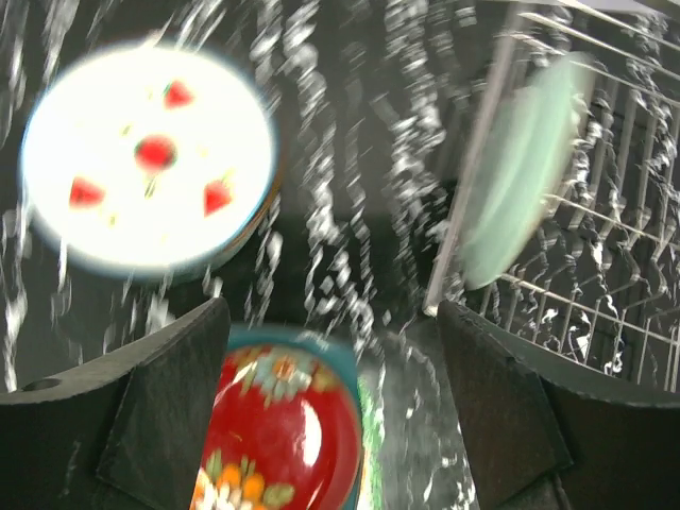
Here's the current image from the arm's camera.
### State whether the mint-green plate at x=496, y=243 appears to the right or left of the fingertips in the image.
right

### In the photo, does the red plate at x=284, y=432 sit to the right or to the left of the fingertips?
left

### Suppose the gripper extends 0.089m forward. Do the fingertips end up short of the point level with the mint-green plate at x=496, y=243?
yes

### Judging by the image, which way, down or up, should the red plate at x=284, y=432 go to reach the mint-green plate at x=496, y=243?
up

